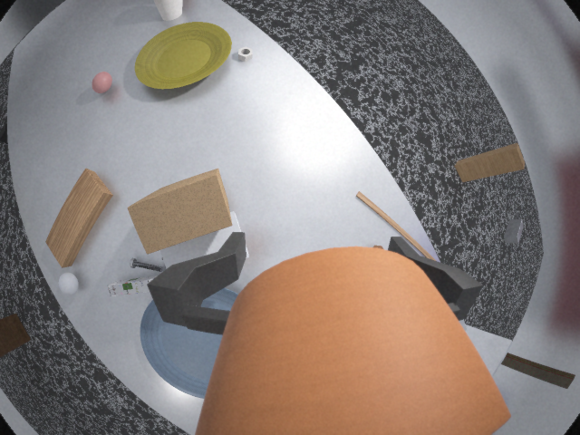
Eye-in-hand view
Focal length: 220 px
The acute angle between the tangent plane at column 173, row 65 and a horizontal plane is 0 deg.
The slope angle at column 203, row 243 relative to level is 0 deg.
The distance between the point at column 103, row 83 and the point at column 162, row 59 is 12.1 cm.
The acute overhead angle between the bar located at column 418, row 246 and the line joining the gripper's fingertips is 32 deg.
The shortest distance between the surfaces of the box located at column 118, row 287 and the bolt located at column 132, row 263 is 0.6 cm.
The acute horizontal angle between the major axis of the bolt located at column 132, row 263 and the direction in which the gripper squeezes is 6 deg.
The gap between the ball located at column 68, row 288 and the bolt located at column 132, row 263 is 12.6 cm.
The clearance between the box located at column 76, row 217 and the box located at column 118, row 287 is 9.2 cm.
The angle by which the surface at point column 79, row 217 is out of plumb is 90 deg.
